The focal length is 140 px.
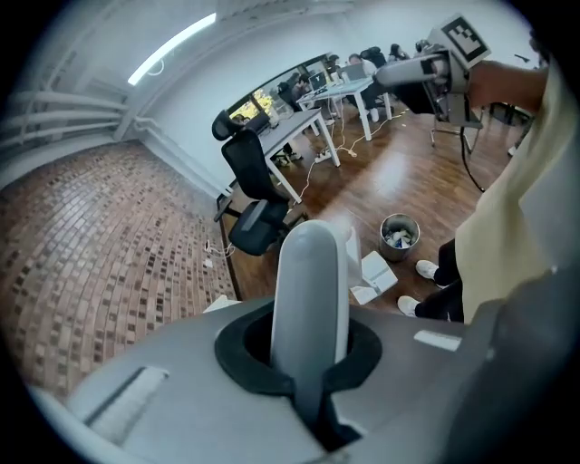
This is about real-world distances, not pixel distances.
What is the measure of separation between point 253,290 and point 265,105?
373.7cm

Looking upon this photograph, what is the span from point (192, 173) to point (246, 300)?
278.8cm

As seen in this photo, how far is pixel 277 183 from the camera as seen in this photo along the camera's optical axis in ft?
7.129

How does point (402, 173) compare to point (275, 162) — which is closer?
point (402, 173)

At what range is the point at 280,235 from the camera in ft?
4.415

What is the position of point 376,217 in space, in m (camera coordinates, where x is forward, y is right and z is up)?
(1.104, 0.746, 0.090)

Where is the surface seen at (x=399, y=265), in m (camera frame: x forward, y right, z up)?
(0.842, 0.787, -0.281)

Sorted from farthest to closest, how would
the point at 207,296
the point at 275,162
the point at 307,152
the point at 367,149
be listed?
the point at 275,162, the point at 307,152, the point at 367,149, the point at 207,296

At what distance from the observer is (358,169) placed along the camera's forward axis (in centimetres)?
145.0

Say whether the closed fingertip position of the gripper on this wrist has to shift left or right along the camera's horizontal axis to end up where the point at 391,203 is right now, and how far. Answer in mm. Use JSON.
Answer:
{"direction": "right", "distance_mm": 894}

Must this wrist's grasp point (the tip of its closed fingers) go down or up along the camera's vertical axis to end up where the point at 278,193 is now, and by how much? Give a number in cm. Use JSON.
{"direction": "up", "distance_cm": 29.8}

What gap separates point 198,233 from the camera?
1645 millimetres

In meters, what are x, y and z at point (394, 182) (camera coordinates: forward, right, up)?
(1.143, 1.016, 0.445)

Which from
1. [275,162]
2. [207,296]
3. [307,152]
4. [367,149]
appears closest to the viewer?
[207,296]

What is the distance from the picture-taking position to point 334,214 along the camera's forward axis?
4.405 ft

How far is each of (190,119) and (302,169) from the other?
95.51 inches

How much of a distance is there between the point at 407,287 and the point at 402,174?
108.7cm

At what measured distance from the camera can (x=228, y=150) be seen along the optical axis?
0.945 m

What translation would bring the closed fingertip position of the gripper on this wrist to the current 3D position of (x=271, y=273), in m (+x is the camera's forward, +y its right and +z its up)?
(1.273, -0.230, -0.430)

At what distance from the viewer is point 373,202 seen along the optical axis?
1177 millimetres

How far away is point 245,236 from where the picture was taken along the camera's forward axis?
102.4 cm

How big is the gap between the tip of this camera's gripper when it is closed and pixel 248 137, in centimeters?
91.5

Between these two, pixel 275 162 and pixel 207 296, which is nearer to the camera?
pixel 207 296

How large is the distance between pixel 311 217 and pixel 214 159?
2.577 m

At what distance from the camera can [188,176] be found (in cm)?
243.1

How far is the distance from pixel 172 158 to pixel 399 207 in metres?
3.737

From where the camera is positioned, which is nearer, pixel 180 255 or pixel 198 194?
pixel 180 255
